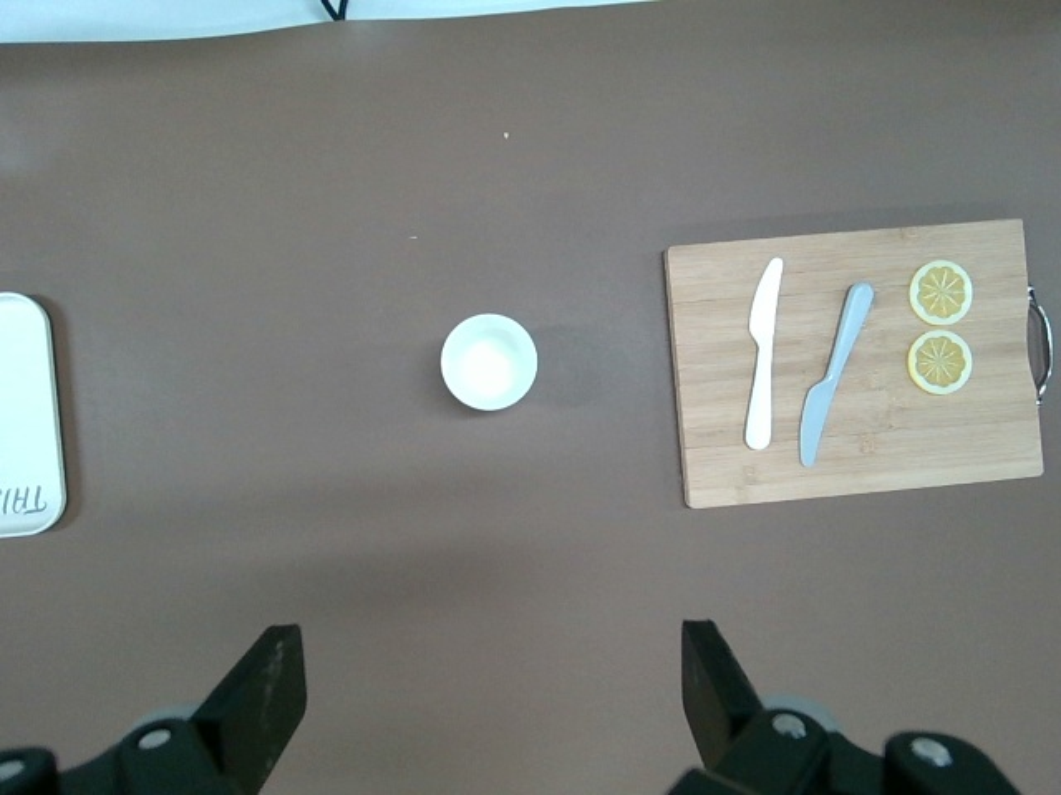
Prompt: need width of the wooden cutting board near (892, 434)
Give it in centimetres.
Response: Somewhere near 32.4 centimetres.

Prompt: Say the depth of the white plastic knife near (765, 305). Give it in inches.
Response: Approximately 22.6 inches.

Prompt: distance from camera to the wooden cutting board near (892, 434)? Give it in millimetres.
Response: Looks like 579 millimetres.

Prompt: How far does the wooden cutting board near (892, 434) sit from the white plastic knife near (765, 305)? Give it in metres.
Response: Straight line: 0.166 metres.

